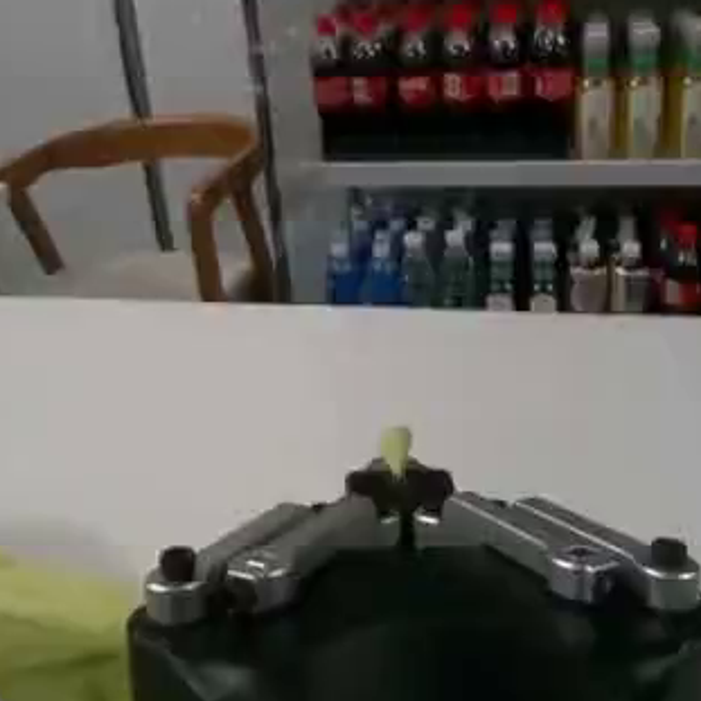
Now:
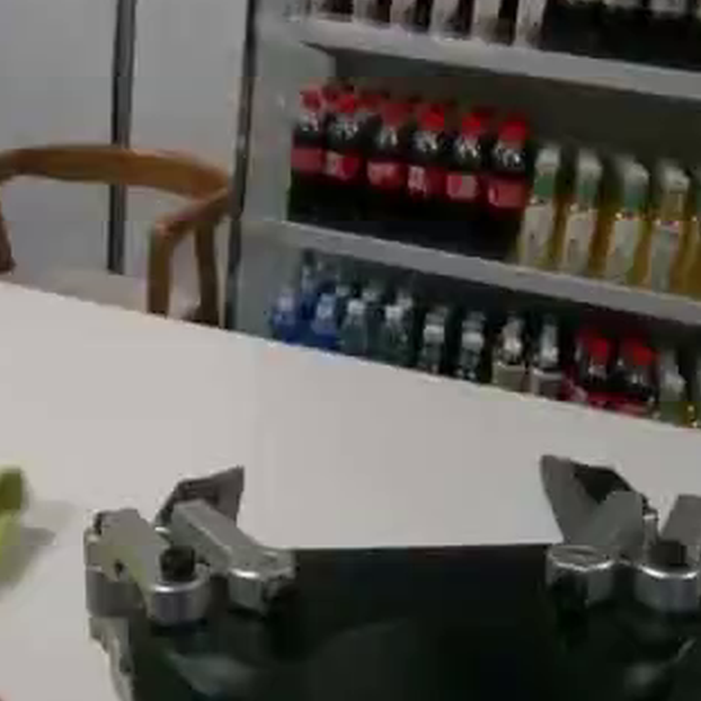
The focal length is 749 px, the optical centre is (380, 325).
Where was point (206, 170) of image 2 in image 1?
[231, 125]
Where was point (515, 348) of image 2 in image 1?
[591, 249]
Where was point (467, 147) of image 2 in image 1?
[503, 40]
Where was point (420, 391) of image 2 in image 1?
[503, 335]
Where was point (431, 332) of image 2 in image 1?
[498, 250]
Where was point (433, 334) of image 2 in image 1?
[501, 252]
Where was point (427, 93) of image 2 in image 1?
out of view
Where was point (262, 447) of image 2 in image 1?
[332, 443]
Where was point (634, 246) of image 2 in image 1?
out of view
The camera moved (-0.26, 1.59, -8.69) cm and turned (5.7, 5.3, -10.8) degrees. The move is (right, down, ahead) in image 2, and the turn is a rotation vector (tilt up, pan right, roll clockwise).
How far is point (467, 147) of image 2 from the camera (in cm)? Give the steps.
In image 1: (503, 40)
Lens distortion: small
Without the rotation = (503, 40) rotated by (-5.7, -5.3, 10.8) degrees = (472, 145)
Parallax in x = 472 - 467 = 5 px, too small to triangulate
Estimated depth ≈ 129.7 cm
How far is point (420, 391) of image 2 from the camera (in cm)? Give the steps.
In image 1: (503, 335)
Lens distortion: small
Without the rotation = (503, 335) rotated by (-5.7, -5.3, 10.8) degrees = (423, 425)
Parallax in y = 425 - 391 = 34 px
Pixels from centre = 425 - 325 = 100 px
Depth = (focal length × move down - pixels from centre × move ahead) / parallax = (749 × 1.59 - 100 × (-8.69)) / 34 = (1190.91 - (-869)) / 34 = 2059.91 / 34 = 60.6 cm
